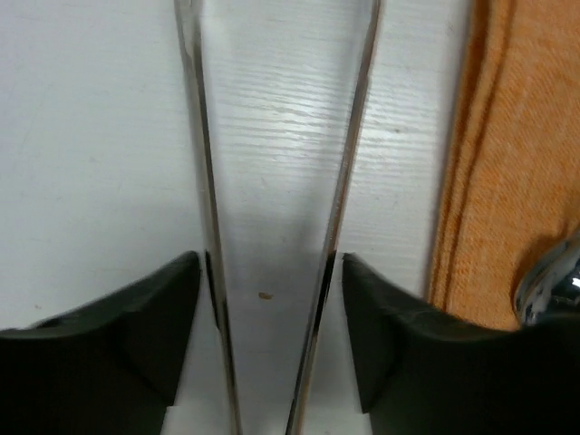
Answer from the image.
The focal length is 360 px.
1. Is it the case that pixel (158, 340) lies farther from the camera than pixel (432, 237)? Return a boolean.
False
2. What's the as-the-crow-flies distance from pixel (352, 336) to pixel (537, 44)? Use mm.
About 140 millimetres.
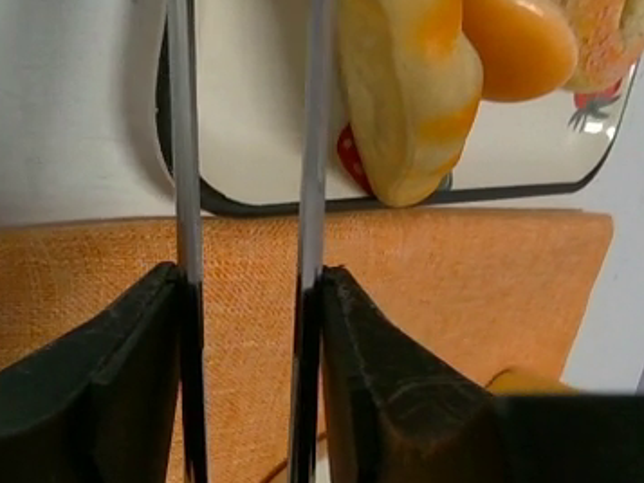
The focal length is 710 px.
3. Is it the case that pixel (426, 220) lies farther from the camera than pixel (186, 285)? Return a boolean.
True
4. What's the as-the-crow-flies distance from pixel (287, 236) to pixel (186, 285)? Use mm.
About 120 millimetres.
